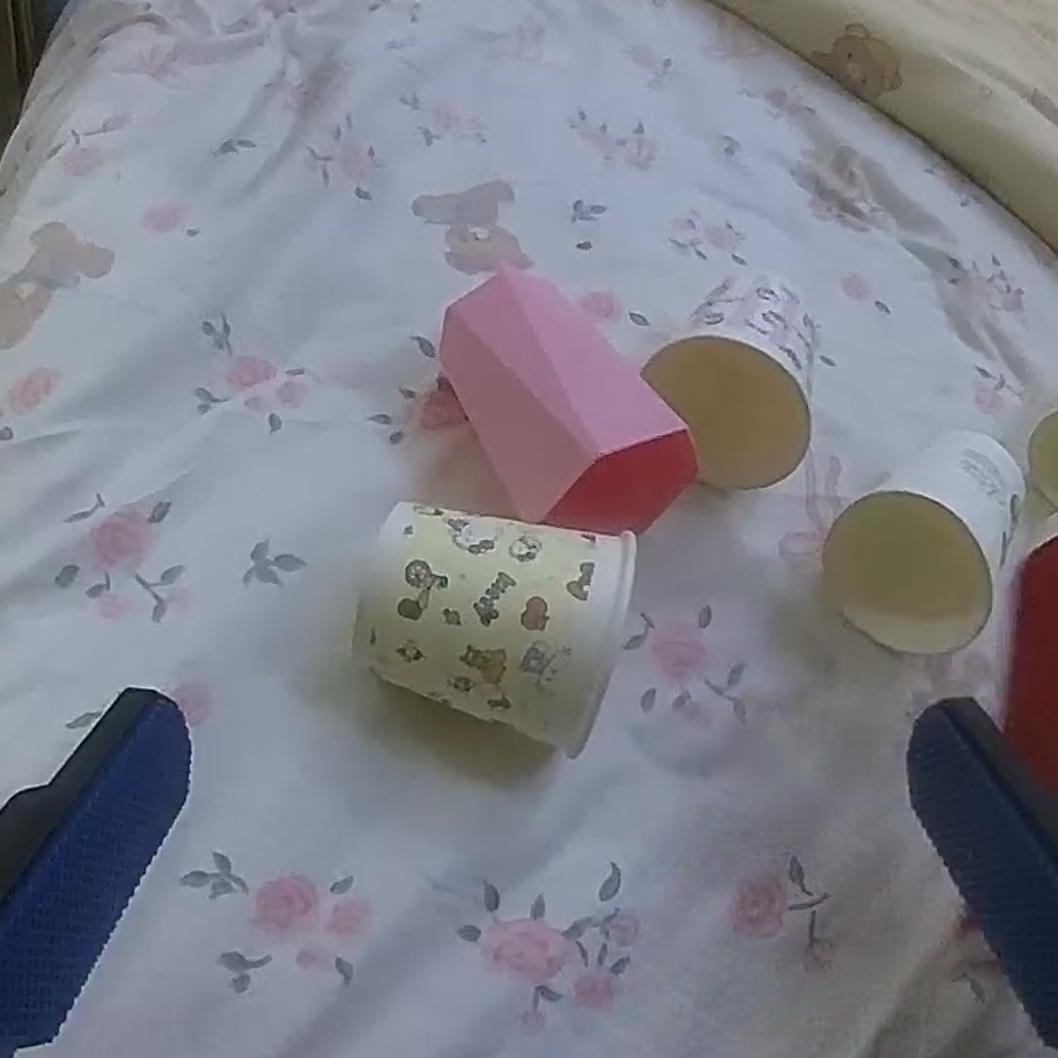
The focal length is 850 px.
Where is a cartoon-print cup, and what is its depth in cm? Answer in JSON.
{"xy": [495, 624], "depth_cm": 22.5}
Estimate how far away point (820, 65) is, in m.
0.561
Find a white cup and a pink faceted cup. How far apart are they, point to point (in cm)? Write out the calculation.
White cup: pixel (921, 539), depth ≈ 28.6 cm
Pink faceted cup: pixel (564, 422), depth ≈ 26.7 cm
Gap across the image ≈ 13.7 cm
Depth gap = 28.6 - 26.7 = 1.9 cm
Distance = √(gap across the image² + depth gap²) = √(13.7² + 1.9²) = 13.8 cm
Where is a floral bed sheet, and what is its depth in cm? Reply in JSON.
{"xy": [296, 154], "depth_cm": 38.2}
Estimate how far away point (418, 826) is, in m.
0.235
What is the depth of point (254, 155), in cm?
37.2
